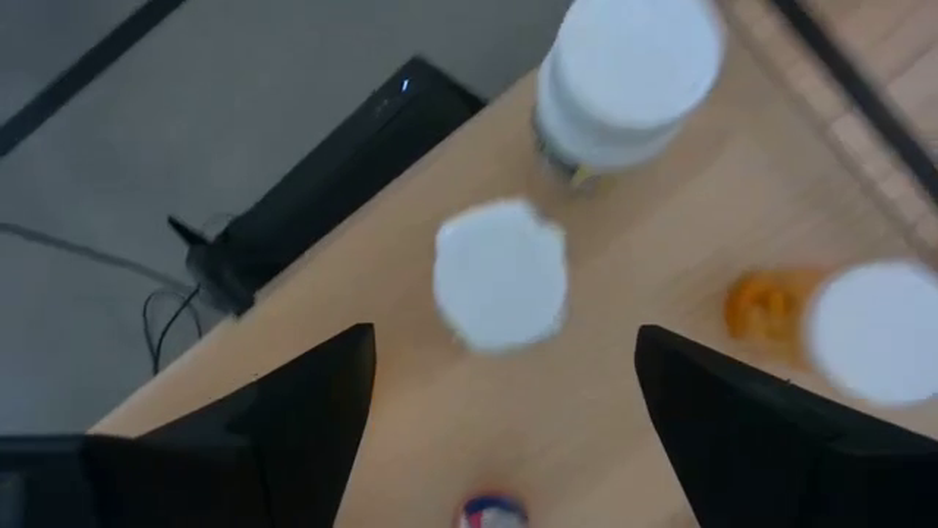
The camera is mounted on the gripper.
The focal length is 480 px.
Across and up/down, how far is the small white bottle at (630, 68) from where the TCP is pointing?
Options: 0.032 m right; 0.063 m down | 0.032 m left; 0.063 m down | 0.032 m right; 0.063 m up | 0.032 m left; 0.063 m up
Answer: 0.032 m right; 0.063 m up
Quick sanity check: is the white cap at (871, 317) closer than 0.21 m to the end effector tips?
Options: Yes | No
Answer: Yes
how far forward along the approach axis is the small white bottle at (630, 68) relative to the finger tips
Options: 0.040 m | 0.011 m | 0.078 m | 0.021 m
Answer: 0.040 m
